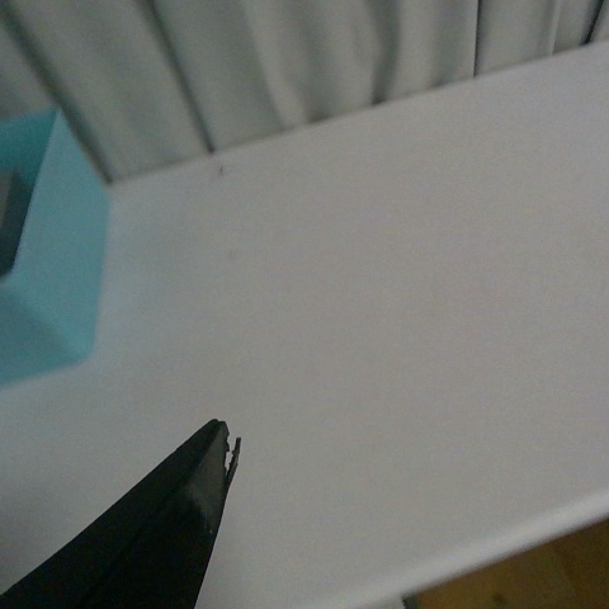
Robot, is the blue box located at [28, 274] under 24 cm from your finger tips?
No
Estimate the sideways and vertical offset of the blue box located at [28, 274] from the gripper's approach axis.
24.1 cm left and 7.9 cm down
